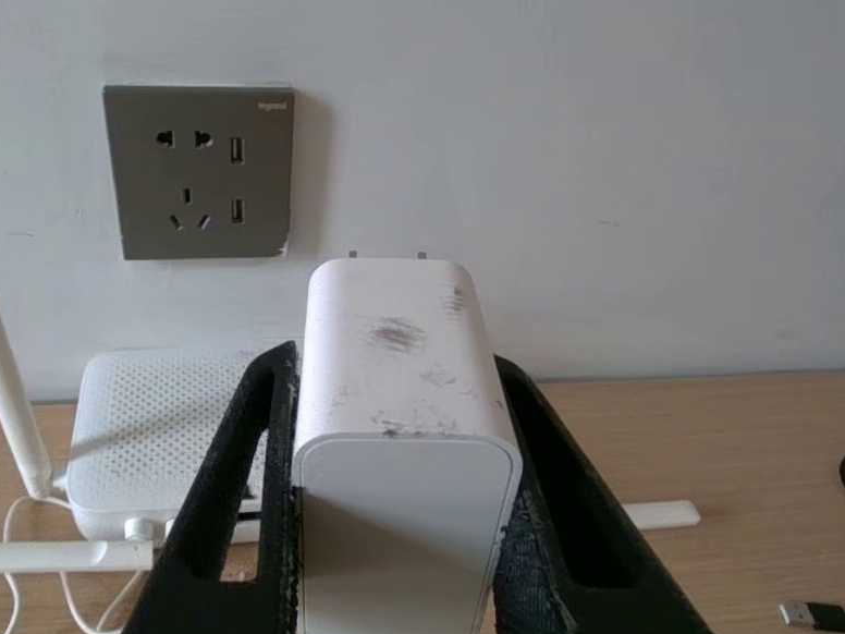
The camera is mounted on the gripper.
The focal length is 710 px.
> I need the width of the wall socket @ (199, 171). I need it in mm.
84 mm
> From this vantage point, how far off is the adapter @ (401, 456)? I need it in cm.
9.2 cm
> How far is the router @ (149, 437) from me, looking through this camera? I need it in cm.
36.4 cm
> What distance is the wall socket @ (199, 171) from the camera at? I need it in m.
0.336 m
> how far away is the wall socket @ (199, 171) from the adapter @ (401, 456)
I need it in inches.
11.0 in
